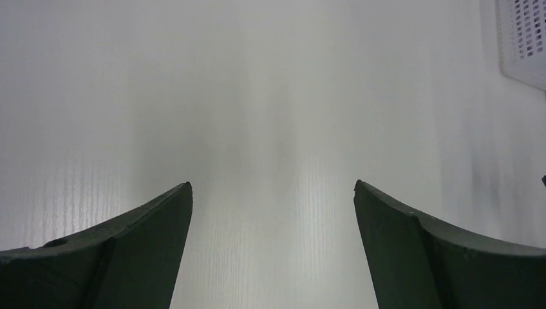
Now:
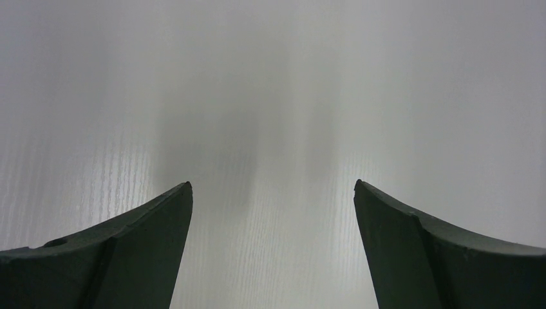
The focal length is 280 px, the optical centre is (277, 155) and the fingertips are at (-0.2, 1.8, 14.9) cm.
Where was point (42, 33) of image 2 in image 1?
out of view
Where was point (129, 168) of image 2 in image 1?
[93, 182]
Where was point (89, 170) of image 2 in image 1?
[51, 188]
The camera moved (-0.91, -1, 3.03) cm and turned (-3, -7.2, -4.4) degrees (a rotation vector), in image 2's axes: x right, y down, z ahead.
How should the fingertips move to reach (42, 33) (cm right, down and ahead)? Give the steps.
Same point in image 1: out of view, so can't triangulate
Estimated depth ≈ 19.2 cm
Right of the camera ≈ -16.4 cm
Down from the camera ≈ -8.5 cm
Offset = (right, down, depth) − fingertips = (-16.4, -8.5, 19.2) − (-0.2, 1.8, 14.9) = (-16.2, -10.3, 4.3) cm
Would the fingertips close on that exact spot? no
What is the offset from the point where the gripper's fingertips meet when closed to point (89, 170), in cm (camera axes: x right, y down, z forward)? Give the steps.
Same point in image 1: (51, 188)
Lens distortion: small
Corrected for the turn = (51, 188) rotated by (3, 7.2, 4.4) degrees = (103, 156)
Disparity in x = 103 − 89 = 14 px
Pixels from centre = 103 − 277 = -174 px
Depth = (focal length × move right − pixels from centre × move ahead) ÷ disparity = (280 × (-0.91) − (-174) × 3.03) ÷ 14 = (-254.8 − (-527.22)) ÷ 14 = 272.42 ÷ 14 = 19.5 cm
Right of the camera ≈ -13.3 cm
Down from the camera ≈ 1.0 cm
Offset = (right, down, depth) − fingertips = (-13.3, 1.0, 19.5) − (-0.2, 1.8, 14.9) = (-13.1, -0.8, 4.6) cm
Would the fingertips close on that exact spot? no
